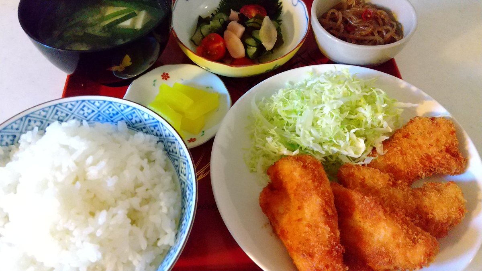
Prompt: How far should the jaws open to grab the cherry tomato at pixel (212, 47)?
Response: Just about 2.5 centimeters.

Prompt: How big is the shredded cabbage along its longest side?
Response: My estimate is 12.9 centimeters.

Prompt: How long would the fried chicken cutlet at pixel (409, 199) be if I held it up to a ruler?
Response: I'd put the fried chicken cutlet at pixel (409, 199) at 9.4 centimeters.

